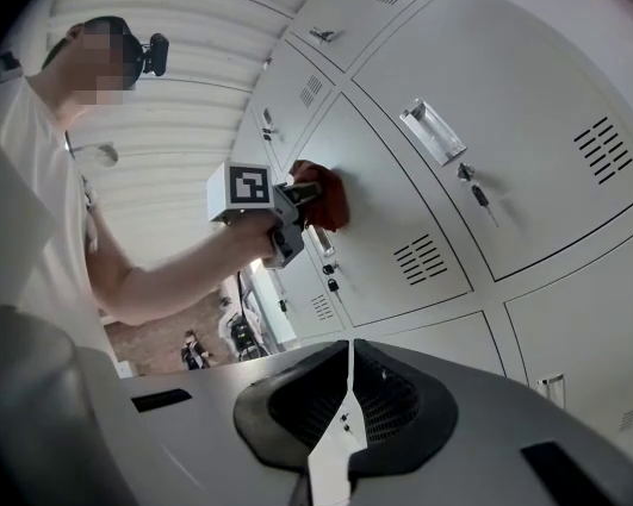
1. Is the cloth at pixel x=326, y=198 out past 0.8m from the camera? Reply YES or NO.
NO
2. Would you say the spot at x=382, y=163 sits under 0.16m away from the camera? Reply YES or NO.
NO
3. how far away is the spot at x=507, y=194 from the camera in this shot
0.133m
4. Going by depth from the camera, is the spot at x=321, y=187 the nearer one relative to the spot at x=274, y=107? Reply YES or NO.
YES
